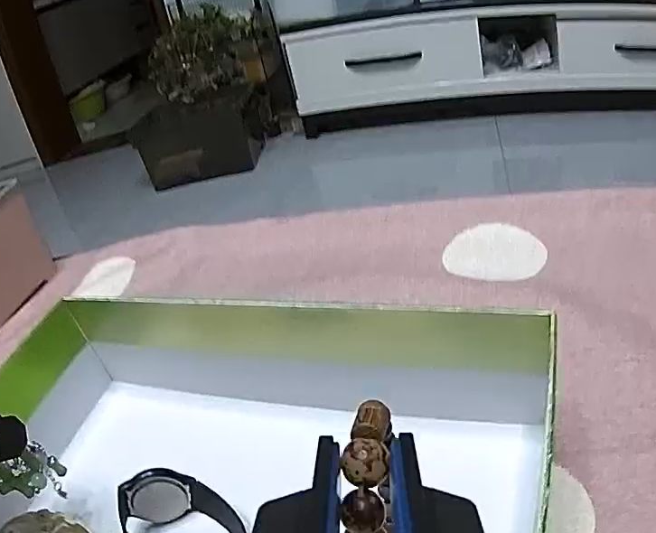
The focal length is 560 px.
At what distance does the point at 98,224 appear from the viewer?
1712mm

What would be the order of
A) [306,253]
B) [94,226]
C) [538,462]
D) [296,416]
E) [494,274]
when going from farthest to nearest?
1. [94,226]
2. [306,253]
3. [494,274]
4. [296,416]
5. [538,462]

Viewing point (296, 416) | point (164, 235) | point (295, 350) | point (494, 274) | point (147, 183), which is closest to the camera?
point (295, 350)

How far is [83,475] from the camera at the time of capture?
0.938 feet

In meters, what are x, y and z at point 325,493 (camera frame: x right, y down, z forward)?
(-0.001, 0.040, 0.092)

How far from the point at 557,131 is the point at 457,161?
1.154ft

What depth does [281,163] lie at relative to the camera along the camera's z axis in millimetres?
1733

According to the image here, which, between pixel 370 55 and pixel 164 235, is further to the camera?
pixel 370 55

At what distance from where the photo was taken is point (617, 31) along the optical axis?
1.41m

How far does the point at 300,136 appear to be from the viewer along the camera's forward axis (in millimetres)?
1898

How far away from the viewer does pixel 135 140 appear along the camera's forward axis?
1.70 metres

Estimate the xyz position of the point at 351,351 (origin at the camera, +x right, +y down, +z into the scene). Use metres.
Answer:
(0.011, 0.039, 0.255)

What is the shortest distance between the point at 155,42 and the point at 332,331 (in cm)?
387.3

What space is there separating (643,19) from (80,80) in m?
2.85

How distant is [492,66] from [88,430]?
1625 mm

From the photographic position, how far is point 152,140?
1.71 metres

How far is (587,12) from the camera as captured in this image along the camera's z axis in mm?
1404

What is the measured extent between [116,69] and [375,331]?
139.28 inches

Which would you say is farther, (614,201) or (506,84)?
(506,84)

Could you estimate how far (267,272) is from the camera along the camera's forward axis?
419 mm

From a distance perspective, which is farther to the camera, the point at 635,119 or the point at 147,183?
the point at 147,183

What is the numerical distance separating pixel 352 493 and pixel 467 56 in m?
1.66

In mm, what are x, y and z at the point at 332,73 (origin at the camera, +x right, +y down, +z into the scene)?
(9, -609, 1685)
